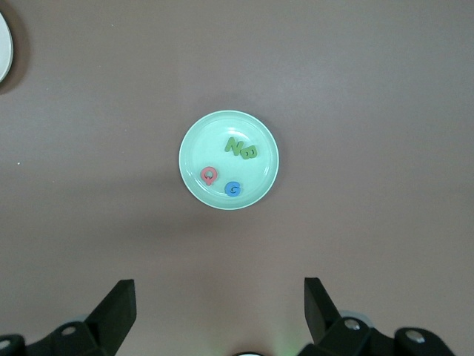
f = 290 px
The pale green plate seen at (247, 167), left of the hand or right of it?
Right
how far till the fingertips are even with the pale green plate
43.3cm
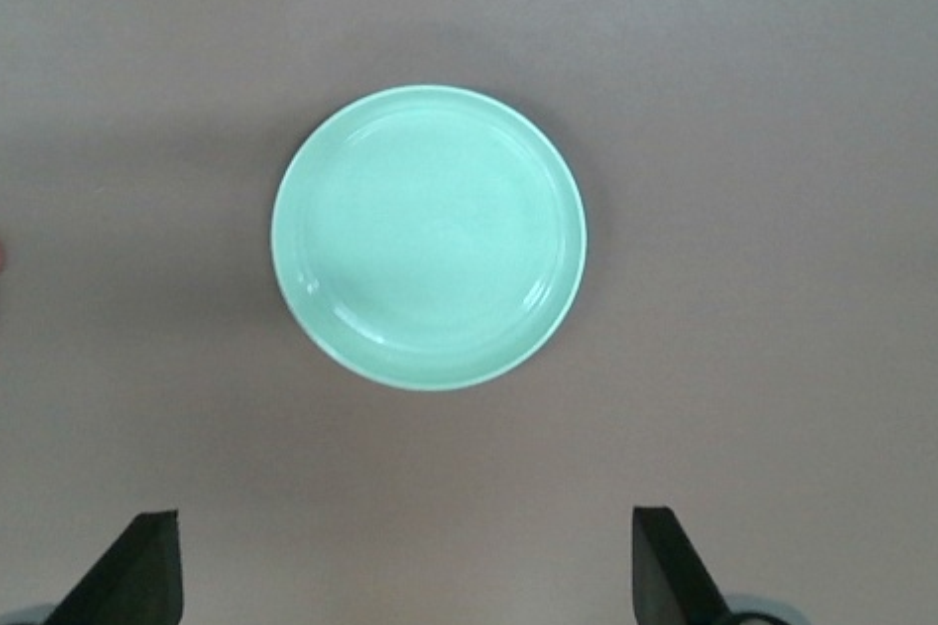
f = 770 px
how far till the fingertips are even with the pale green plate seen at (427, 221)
34.5cm
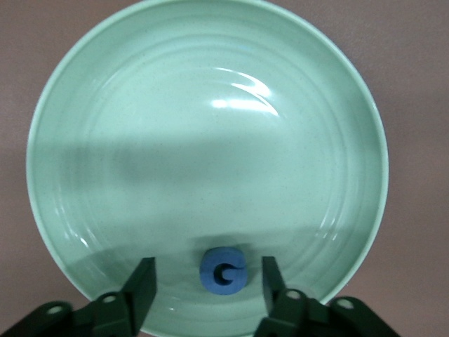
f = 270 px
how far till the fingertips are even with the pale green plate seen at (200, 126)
0.9cm
